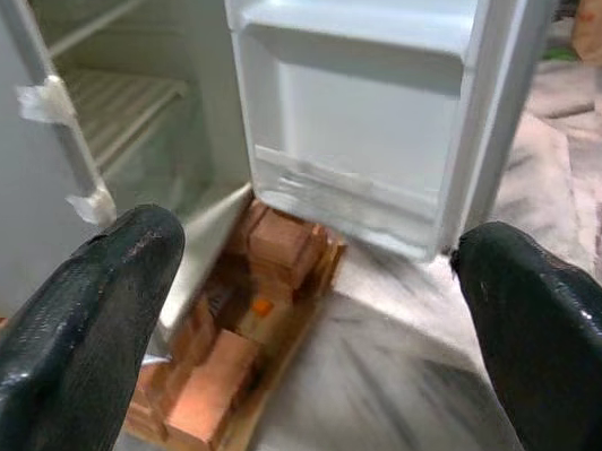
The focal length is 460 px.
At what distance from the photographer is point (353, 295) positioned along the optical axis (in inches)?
41.57

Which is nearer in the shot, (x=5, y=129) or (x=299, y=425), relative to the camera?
(x=5, y=129)

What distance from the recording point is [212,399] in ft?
2.710

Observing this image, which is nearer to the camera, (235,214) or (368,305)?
(235,214)

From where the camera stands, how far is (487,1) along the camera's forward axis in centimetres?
45.4

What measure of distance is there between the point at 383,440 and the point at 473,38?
2.246 ft

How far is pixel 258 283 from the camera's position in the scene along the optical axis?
101.3cm

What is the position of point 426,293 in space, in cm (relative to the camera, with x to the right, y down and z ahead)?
(28.3, 15.4, 105.7)

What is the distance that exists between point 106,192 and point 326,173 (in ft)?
1.215

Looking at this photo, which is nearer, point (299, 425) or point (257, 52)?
point (257, 52)

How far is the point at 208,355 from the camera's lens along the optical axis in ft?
2.891

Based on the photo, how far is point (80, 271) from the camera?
0.069 meters

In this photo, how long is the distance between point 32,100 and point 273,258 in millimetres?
604

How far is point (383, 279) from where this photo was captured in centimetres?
109.1

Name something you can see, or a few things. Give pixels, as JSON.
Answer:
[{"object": "white inner door shelves", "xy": [370, 28]}]

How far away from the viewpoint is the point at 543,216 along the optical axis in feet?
4.049

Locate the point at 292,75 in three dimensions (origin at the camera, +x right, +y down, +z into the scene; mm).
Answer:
(-13, -221, 671)

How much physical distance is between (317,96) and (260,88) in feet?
0.298
